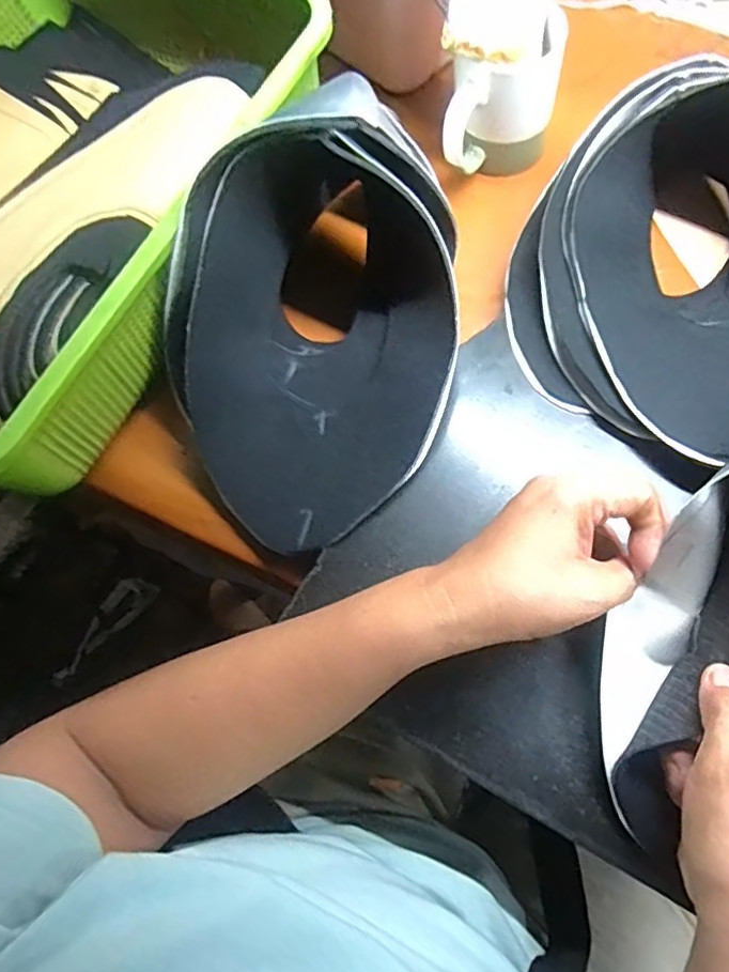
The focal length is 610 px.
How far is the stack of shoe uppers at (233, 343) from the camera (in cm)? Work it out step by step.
Edge pixels: (317, 89), (314, 553)
True size ≈ 27.6 cm
Size in the image = √((317 − 314)² + (553 − 89)²) = 464 px
Depth = focal length × true size / size in the image = 610 × 27.6 / 464 = 36.3 cm
